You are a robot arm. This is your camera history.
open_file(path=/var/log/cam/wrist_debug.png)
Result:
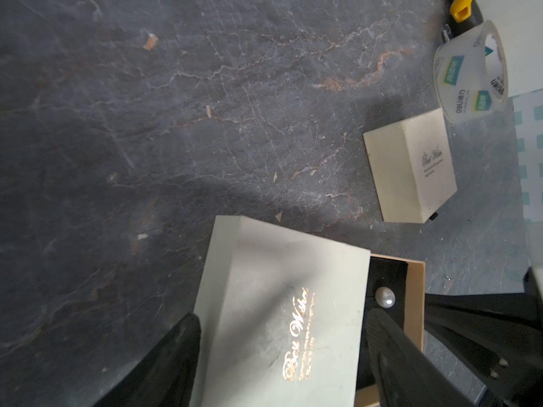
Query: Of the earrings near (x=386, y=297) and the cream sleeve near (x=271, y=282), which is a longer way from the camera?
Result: earrings
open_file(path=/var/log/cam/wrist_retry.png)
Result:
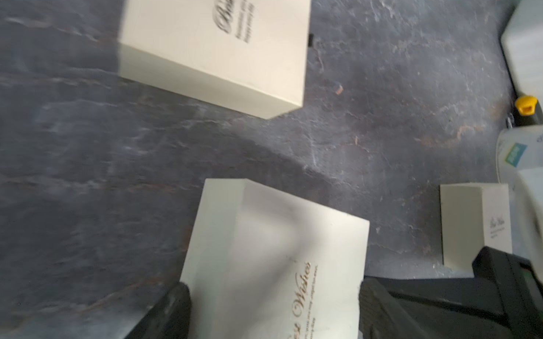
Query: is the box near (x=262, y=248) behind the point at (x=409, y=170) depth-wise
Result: No.
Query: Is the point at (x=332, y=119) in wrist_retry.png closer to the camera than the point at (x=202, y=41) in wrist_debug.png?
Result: No.
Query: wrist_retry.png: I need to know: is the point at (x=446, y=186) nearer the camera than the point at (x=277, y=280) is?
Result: No.
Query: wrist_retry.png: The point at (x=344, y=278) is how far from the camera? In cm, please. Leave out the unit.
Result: 13.0
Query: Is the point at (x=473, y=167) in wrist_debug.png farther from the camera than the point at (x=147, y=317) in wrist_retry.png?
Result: Yes.
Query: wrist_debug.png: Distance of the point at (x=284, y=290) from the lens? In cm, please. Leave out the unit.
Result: 10.8
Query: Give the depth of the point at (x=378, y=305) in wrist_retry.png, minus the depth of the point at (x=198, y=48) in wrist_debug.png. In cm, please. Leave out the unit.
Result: -4.6
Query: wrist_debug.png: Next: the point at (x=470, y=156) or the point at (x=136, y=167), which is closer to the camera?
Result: point at (x=136, y=167)
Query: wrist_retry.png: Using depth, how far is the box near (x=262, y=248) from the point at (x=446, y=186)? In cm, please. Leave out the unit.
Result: 24.5
